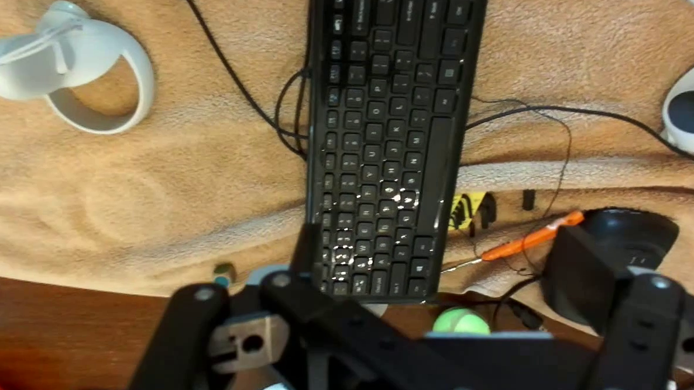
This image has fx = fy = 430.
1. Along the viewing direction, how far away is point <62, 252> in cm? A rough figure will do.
47 cm
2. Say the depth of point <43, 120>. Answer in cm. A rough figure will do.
41 cm
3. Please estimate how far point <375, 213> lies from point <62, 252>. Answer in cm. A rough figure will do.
34 cm
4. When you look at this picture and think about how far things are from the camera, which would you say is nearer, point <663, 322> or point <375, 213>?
point <663, 322>
